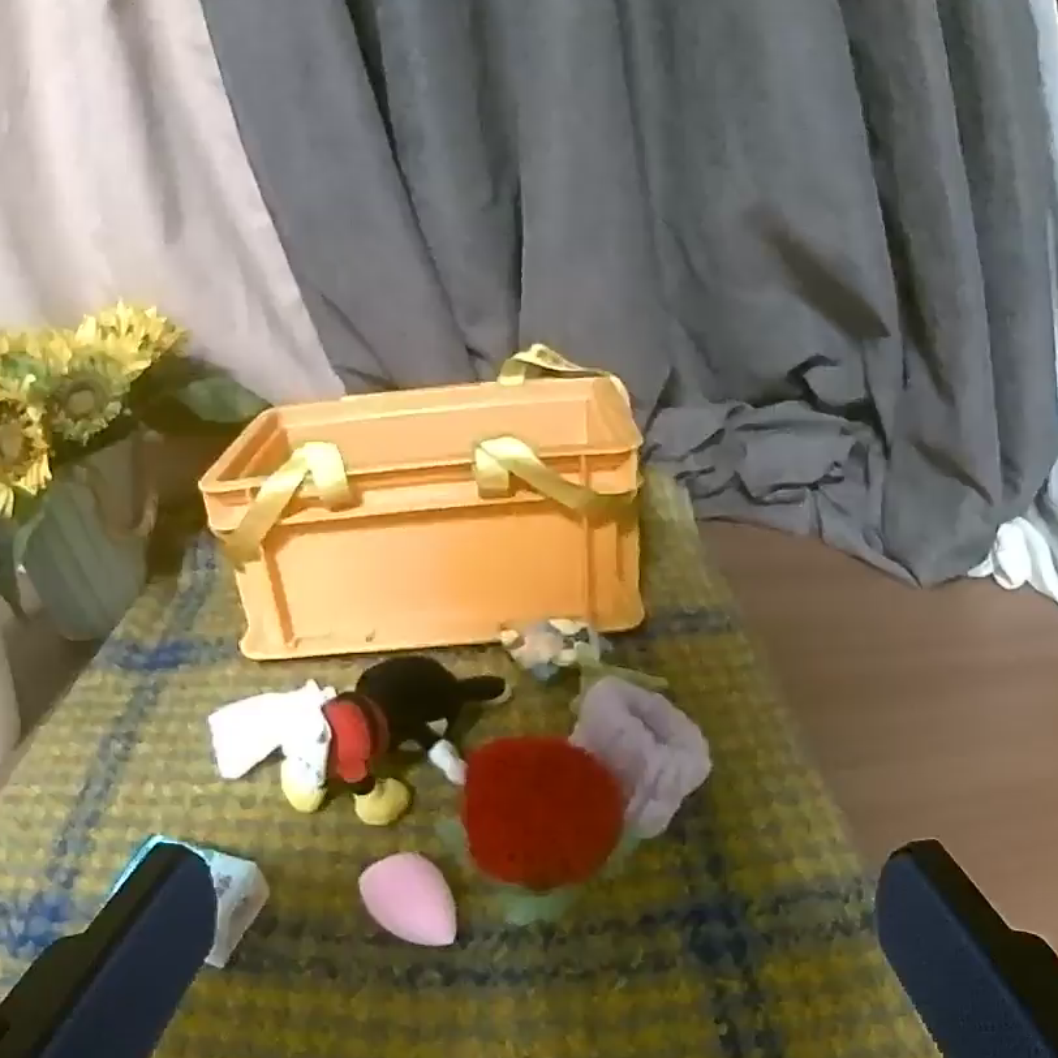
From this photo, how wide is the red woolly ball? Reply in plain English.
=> A gripper closing on the red woolly ball needs an opening of about 7.6 centimetres.
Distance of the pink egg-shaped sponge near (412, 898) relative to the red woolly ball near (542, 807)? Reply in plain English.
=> From the red woolly ball to the pink egg-shaped sponge it is 7.2 centimetres.
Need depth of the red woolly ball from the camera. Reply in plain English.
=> The picture puts the red woolly ball at a depth of 35.1 centimetres.
